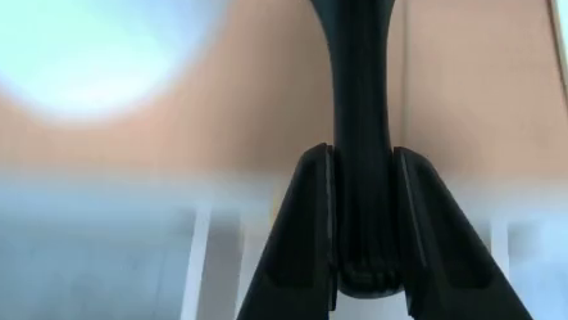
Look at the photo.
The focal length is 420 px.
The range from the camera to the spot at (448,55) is 200 mm.
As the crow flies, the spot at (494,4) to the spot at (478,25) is 14 mm.
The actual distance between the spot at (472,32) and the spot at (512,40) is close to 19 mm.
